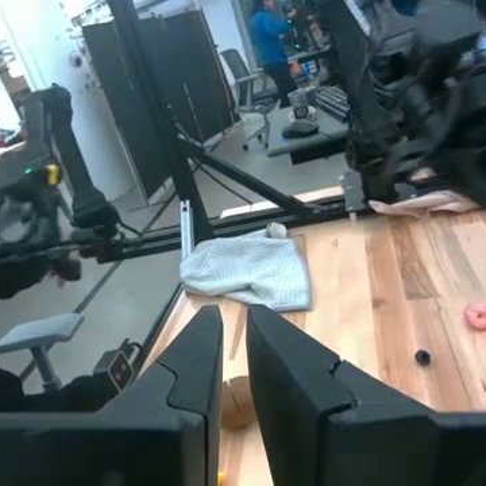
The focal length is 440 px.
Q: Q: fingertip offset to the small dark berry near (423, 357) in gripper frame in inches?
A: right: 9.4 inches, down: 8.8 inches, forward: 12.1 inches
